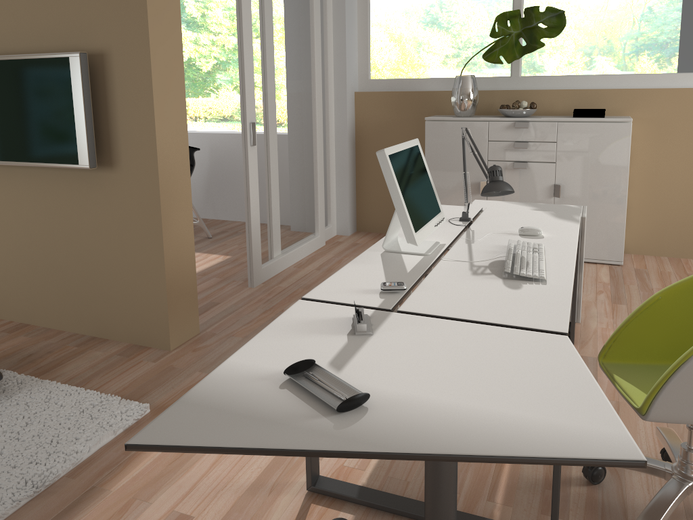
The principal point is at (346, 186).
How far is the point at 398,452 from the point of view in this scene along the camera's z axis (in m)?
1.09

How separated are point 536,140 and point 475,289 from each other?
2856 millimetres

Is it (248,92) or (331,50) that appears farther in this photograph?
(331,50)

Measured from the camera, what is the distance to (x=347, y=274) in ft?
6.98

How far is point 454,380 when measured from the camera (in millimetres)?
1353

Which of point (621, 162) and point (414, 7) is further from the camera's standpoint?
point (414, 7)

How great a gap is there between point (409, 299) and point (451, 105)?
3.47m

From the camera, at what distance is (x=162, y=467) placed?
217 cm

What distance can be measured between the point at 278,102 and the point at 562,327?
3.06 meters

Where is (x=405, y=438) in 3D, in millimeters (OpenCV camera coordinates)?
(112, 480, 1136)

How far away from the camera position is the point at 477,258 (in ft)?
7.52

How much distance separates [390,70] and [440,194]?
50.2 inches

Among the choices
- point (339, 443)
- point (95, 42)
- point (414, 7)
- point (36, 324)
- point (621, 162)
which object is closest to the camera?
point (339, 443)

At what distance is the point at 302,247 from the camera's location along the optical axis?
4.75 metres

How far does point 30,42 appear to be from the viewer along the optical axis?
3.15 meters

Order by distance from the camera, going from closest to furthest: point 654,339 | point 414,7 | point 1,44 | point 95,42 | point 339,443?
point 339,443 < point 654,339 < point 95,42 < point 1,44 < point 414,7

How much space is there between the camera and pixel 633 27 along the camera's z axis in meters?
4.59

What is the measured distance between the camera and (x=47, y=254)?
11.0ft

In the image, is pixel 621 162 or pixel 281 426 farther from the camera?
pixel 621 162

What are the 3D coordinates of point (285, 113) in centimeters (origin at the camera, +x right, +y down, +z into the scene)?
(-45, -54, 442)

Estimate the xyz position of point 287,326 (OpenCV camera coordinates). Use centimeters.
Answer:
(-16, 39, 168)

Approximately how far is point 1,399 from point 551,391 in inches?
94.2

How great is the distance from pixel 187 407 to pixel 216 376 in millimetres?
137
